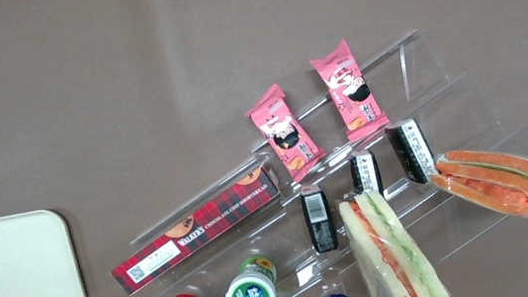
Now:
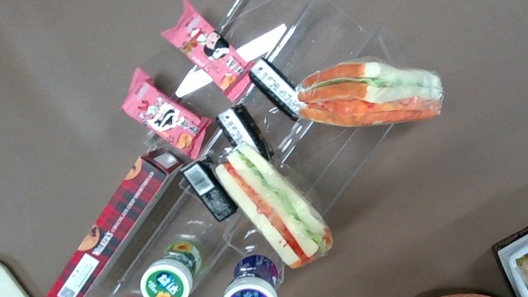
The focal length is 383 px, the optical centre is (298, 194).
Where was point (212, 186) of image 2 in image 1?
[325, 218]
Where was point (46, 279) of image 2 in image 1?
[100, 247]
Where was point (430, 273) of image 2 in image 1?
out of view
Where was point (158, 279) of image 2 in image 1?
[248, 291]
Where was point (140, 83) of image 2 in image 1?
[276, 99]
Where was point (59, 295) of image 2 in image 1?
[129, 272]
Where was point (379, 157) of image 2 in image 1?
[456, 233]
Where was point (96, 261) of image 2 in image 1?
[177, 251]
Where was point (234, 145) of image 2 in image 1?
[361, 187]
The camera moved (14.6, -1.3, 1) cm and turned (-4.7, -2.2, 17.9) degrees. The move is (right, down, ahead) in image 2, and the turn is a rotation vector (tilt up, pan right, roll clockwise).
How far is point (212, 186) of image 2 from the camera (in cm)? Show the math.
Match in image 1: (325, 218)
Lens distortion: small
With the camera's turn undone = (325, 218) rotated by (4.7, 2.2, -17.9) degrees = (341, 175)
Shift in x = 341 - 212 = 129 px
Pixels from centre = 341 - 298 = 43 px
Depth = (focal length * move right - pixels from centre * move ahead) / shift = (383 * 14.6 - 43 * 1) / 129 = (5591.8 - 43) / 129 = 5548.8 / 129 = 43.0 cm
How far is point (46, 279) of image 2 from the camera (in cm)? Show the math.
Match in image 1: (100, 247)
Lens distortion: small
With the camera's turn undone = (100, 247) rotated by (4.7, 2.2, -17.9) degrees = (141, 269)
Shift in x = 141 - 46 = 95 px
Pixels from centre = 141 - 298 = -157 px
Depth = (focal length * move right - pixels from centre * move ahead) / shift = (383 * 14.6 - (-157) * 1) / 95 = (5591.8 - (-157)) / 95 = 5748.8 / 95 = 60.5 cm
